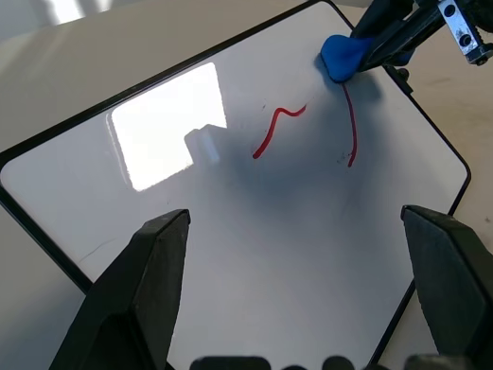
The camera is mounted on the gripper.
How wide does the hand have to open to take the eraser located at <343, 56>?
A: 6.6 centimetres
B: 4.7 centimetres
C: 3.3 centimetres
C
